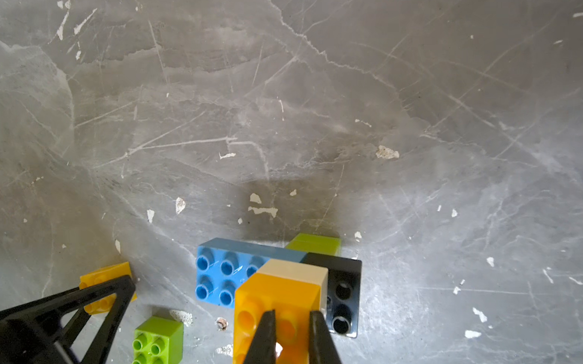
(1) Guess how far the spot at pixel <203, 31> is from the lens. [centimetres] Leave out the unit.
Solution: 18.1
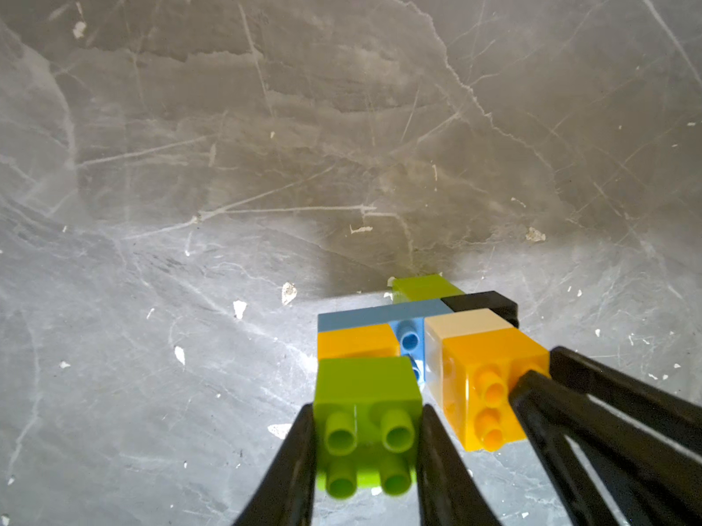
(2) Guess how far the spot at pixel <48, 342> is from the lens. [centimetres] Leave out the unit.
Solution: 16.9
